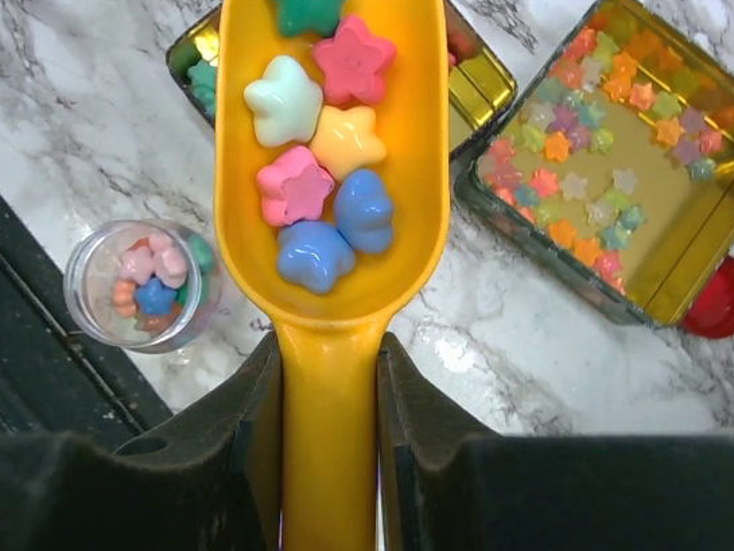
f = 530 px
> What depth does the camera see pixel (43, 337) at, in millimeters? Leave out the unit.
366
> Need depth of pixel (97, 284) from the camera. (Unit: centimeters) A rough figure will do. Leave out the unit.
26
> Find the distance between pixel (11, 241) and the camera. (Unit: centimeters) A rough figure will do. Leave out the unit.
37
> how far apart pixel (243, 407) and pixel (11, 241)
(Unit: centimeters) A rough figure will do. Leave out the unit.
37
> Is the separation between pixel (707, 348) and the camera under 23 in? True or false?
True
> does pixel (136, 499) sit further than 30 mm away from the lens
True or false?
True
